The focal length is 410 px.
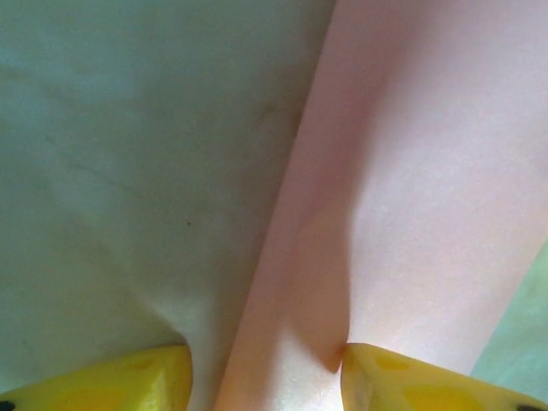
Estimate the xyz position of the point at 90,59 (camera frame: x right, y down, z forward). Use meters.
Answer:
(-0.027, -0.022, 0.060)

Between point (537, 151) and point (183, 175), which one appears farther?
point (537, 151)

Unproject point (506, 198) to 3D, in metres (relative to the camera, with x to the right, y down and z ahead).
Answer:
(0.058, -0.002, 0.105)

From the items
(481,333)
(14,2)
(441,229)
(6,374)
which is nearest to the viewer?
(14,2)

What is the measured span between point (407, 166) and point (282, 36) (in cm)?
3.8

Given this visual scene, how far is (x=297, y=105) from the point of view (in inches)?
2.96

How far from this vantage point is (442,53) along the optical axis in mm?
80

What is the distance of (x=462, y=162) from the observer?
0.093 metres

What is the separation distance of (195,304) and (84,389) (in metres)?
0.026

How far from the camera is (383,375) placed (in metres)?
0.073

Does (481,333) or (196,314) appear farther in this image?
(481,333)

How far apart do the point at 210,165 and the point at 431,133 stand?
0.152 feet

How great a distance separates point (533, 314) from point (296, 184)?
107mm

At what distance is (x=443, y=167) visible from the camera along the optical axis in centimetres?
9.2

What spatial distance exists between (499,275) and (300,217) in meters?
0.071

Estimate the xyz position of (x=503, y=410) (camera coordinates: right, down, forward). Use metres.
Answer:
(0.035, 0.031, 0.063)

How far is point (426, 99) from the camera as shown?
8.3 centimetres

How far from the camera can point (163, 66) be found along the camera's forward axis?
0.210 ft

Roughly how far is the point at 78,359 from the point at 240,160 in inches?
2.03

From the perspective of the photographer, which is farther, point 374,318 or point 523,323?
point 523,323

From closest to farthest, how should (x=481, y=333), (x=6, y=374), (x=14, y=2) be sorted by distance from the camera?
(x=14, y=2) < (x=6, y=374) < (x=481, y=333)

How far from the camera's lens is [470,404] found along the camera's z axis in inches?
2.61

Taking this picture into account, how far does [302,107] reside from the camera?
0.076 meters
